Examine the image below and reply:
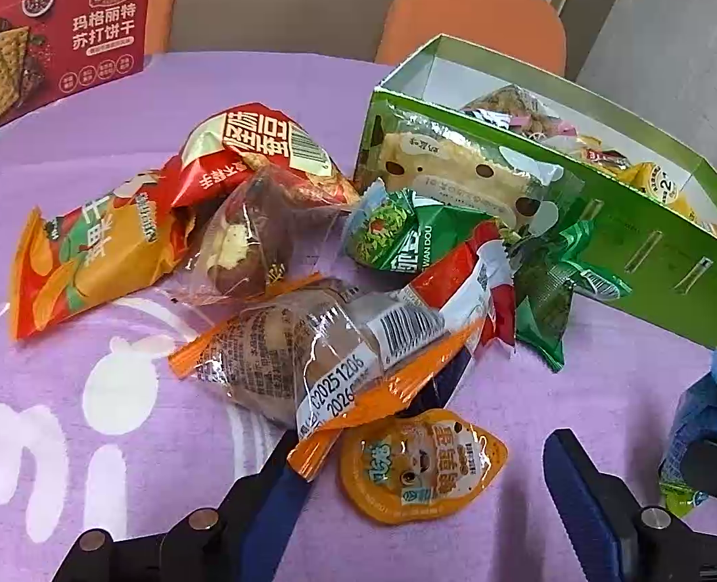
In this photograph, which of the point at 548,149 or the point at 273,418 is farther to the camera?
the point at 548,149

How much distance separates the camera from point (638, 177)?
0.17m

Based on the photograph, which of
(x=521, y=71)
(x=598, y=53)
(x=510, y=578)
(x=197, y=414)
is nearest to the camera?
(x=510, y=578)

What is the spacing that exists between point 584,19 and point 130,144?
1.15 m

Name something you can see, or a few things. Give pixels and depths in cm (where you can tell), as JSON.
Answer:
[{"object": "open green box", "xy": [665, 259], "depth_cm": 16.5}, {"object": "small orange jelly pack", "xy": [421, 465], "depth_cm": 10.9}, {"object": "red cracker box", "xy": [36, 39]}]

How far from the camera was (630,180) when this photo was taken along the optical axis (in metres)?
0.18

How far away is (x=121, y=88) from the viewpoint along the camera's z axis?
29.7cm

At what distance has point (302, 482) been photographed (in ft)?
0.32

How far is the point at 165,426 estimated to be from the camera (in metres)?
0.12

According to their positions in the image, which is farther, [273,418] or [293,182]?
[293,182]

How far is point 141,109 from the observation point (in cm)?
26.8

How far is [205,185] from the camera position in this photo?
142 mm

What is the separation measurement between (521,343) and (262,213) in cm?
11.8

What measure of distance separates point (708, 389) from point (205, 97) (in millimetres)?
358

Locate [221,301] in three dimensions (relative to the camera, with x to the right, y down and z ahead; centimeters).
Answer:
(-4.7, 0.3, 13.9)

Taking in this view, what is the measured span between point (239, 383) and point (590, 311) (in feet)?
0.57

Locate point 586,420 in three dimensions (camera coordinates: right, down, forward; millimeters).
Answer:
(91, 52, 145)

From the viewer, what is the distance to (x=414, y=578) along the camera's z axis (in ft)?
0.32
